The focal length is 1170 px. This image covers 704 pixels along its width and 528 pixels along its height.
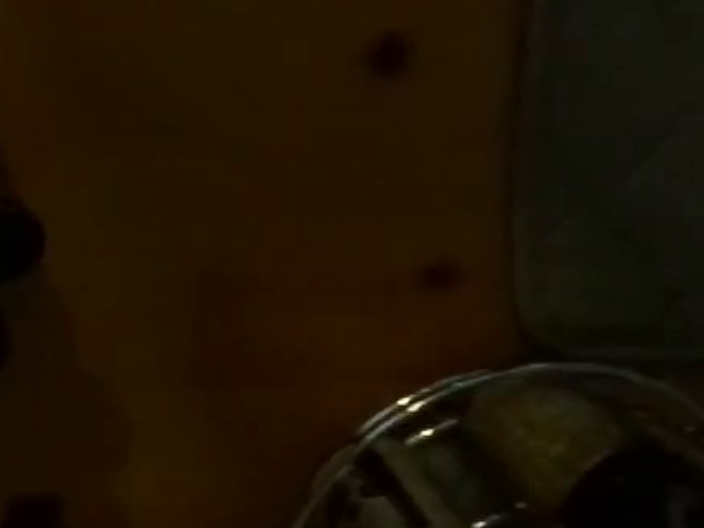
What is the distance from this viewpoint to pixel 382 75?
0.385 metres

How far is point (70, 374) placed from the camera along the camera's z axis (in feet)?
1.241

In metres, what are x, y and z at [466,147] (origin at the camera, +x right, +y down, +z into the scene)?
(0.036, -0.037, 0.399)

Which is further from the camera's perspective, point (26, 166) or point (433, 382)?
point (433, 382)

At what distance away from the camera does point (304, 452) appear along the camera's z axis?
410 millimetres

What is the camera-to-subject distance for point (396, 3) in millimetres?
381

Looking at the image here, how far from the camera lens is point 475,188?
40.3 centimetres

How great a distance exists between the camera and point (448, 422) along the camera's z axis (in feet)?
1.281

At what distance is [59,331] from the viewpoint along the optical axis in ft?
1.226

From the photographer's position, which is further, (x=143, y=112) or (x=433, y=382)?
(x=433, y=382)

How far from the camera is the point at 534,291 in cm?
41.4

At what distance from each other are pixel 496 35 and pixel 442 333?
99 mm

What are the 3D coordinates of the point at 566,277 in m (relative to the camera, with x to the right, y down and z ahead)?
(0.071, 0.006, 0.416)

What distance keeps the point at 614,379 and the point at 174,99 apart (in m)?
0.178

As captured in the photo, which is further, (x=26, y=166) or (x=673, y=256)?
(x=673, y=256)

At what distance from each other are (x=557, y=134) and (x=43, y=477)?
8.08 inches

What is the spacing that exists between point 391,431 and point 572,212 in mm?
95

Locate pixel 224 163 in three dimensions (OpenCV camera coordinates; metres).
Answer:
(-0.041, -0.032, 0.377)

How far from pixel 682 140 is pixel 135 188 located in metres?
0.182

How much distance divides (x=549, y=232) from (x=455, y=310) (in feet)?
0.131

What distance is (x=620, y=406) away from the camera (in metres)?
0.402
